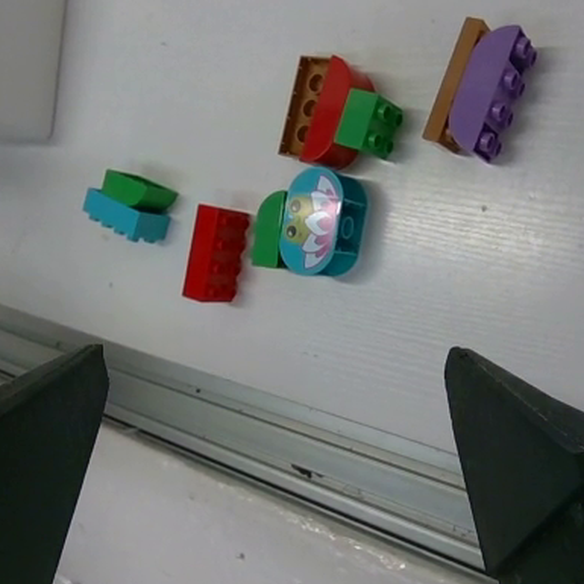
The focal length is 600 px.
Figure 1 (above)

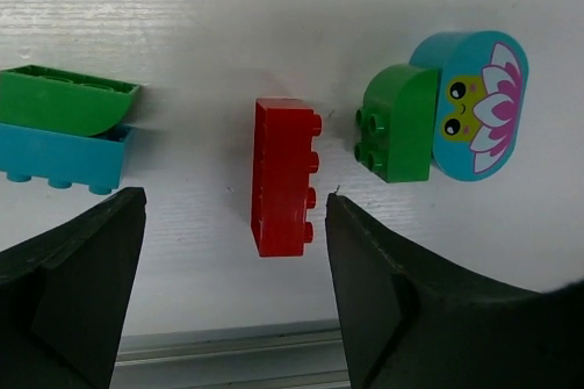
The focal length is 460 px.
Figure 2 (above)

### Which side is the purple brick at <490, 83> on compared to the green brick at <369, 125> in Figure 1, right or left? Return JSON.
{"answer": "right"}

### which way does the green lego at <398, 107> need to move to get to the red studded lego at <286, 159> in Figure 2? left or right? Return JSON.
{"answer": "left"}

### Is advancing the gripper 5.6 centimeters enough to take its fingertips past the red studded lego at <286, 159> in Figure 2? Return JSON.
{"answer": true}

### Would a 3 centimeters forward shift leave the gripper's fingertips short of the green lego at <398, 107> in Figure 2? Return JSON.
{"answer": true}

